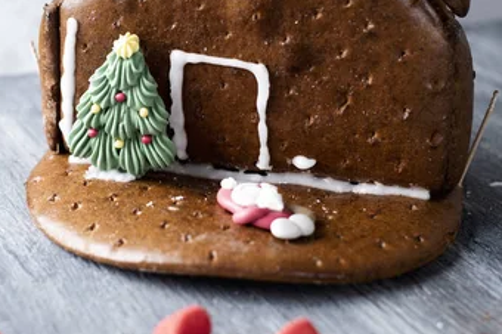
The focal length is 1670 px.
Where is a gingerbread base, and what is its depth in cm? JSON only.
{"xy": [228, 247], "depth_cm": 65.3}
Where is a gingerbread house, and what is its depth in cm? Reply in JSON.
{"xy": [267, 43], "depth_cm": 70.0}
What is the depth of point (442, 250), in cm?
67.1
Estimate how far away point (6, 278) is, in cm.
65.5
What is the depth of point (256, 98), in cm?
70.8
